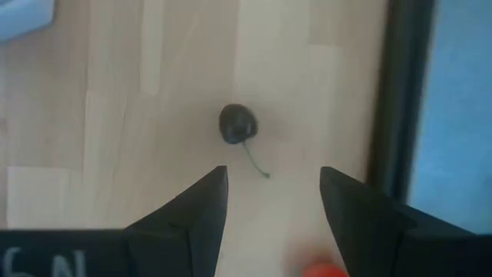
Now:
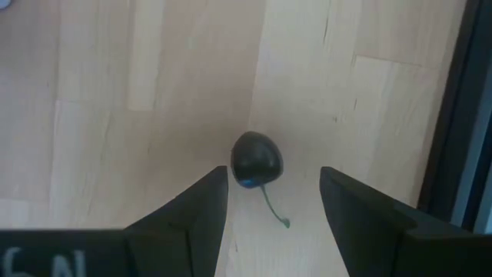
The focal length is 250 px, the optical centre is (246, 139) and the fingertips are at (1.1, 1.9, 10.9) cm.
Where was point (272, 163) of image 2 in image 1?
[250, 124]
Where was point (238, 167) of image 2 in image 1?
[224, 129]
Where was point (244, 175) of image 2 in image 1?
[229, 134]
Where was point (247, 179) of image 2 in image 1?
[232, 137]
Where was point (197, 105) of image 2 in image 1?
[191, 87]
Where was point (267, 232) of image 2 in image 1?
[252, 182]
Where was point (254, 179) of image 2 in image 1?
[237, 137]
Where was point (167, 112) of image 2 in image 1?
[169, 94]
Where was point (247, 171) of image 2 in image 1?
[232, 132]
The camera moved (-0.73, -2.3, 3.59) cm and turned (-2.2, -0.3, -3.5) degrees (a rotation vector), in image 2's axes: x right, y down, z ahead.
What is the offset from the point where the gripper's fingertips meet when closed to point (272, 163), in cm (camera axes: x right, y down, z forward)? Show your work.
Same point in image 1: (250, 124)
Lens distortion: small
With the camera's turn undone = (250, 124) rotated by (2.2, 0.3, 3.5) degrees = (253, 115)
Disparity in y = 115 - 163 = -48 px
Pixels from centre = 115 - 139 = -24 px
Depth = (focal length · move down - pixels from centre · move ahead) / disparity = (250 · (-2.3) - (-24) · 3.59) / (-48) = (-575 - (-86.16)) / (-48) = -488.84 / (-48) = 10.2 cm
Right of the camera = (x - centre x) · depth / focal length = (272 - 246) · 10.2 / 250 = 1.1 cm
Down from the camera = (y - centre y) · depth / focal length = (163 - 139) · 10.2 / 250 = 1.0 cm
From the fingertips = (right, down, depth) - fingertips = (1.1, 1.0, 10.2) - (1.1, 1.9, 10.9) = (0.0, -0.9, -0.7) cm
Would the fingertips close on that exact spot? maybe
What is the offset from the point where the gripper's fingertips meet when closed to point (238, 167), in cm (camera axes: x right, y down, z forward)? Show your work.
Same point in image 1: (224, 129)
Lens distortion: small
With the camera's turn undone = (224, 129) rotated by (2.2, 0.3, 3.5) degrees = (226, 118)
Disparity in y = 118 - 167 = -49 px
Pixels from centre = 118 - 139 = -21 px
Depth = (focal length · move down - pixels from centre · move ahead) / disparity = (250 · (-2.3) - (-21) · 3.59) / (-49) = (-575 - (-75.39)) / (-49) = -499.61 / (-49) = 10.2 cm
Right of the camera = (x - centre x) · depth / focal length = (238 - 246) · 10.2 / 250 = -0.3 cm
Down from the camera = (y - centre y) · depth / focal length = (167 - 139) · 10.2 / 250 = 1.1 cm
From the fingertips = (right, down, depth) - fingertips = (-0.3, 1.1, 10.2) - (1.1, 1.9, 10.9) = (-1.4, -0.8, -0.7) cm
Would the fingertips close on that exact spot? yes
